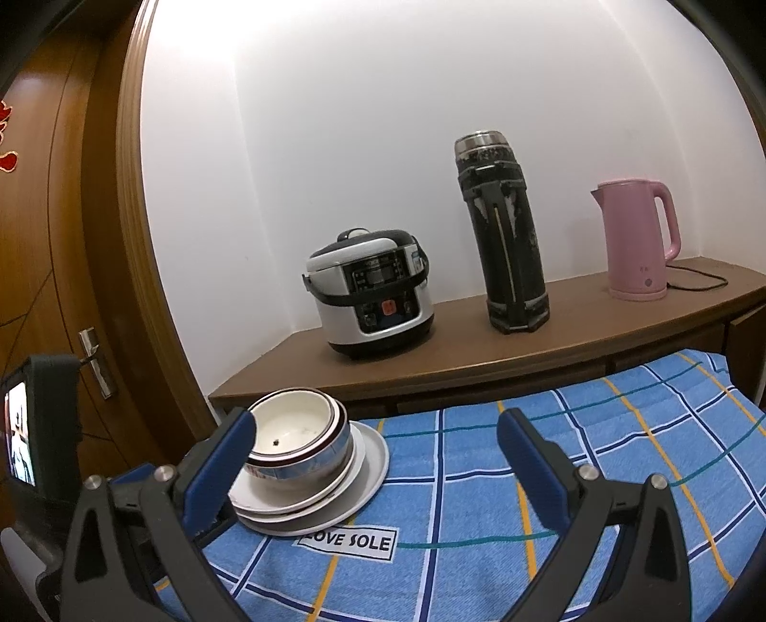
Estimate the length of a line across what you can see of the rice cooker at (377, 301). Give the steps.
Actual size: about 22.1 cm
Endpoints: (348, 229), (397, 348)
Size in the image = sqrt((397 - 348)^2 + (348 - 229)^2) = 129 px
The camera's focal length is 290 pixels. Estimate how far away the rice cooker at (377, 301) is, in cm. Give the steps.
Distance = focal length * actual size / size in the image = 290 * 22.1 / 129 = 49.7 cm
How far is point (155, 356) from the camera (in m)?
0.418
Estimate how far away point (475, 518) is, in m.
0.200
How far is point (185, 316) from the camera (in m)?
0.500
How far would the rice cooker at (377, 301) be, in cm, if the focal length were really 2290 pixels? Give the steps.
Distance = focal length * actual size / size in the image = 2290 * 22.1 / 129 = 392.3 cm
